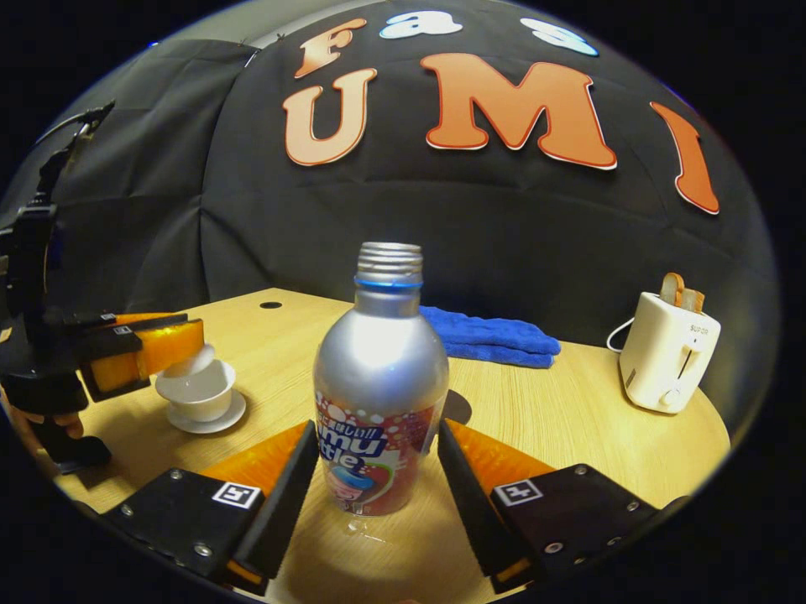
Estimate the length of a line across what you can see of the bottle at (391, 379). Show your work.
Real size ≈ 5.5 cm
Edges: (314, 379), (447, 379)
Apparent size = 447 - 314 = 133 px
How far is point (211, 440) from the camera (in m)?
0.198
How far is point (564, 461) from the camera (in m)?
0.173
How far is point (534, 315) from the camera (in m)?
0.460
